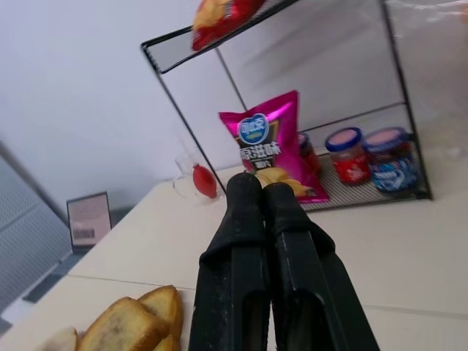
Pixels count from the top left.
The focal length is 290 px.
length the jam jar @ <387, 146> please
Roughly 0.089 metres

